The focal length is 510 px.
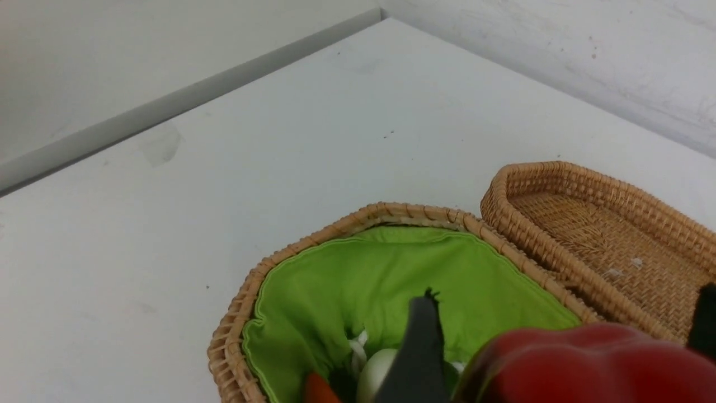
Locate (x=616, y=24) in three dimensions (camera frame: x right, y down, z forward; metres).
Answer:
(0.251, -0.188, 0.515)

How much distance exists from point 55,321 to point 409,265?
0.324m

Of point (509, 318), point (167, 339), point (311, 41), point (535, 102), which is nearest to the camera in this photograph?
point (509, 318)

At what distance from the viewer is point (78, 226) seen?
0.519 metres

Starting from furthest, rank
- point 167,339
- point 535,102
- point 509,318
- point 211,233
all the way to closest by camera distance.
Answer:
point 535,102, point 211,233, point 167,339, point 509,318

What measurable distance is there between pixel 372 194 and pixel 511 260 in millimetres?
239

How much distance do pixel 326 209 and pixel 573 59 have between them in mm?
330

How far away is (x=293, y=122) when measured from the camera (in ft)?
2.024

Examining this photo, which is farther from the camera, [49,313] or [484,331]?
[49,313]

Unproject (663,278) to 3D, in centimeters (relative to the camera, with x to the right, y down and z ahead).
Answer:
(20.2, 4.6, 35.0)

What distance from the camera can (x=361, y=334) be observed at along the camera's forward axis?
0.326m

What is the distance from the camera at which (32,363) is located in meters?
0.406

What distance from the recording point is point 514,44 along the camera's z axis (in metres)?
0.631

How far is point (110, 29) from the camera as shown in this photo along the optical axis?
0.608 m

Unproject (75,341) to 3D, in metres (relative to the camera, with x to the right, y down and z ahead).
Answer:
(-0.239, 0.107, 0.416)

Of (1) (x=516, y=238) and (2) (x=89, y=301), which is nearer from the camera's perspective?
(1) (x=516, y=238)

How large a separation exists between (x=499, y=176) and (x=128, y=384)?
12.42 inches

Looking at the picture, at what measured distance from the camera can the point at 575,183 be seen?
16.24 inches

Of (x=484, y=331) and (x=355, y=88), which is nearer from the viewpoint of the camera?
(x=484, y=331)

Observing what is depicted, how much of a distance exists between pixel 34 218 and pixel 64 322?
166mm

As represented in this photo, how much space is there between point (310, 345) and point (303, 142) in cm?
32.7

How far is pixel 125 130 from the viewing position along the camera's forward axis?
2.188 feet

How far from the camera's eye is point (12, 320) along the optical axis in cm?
44.0
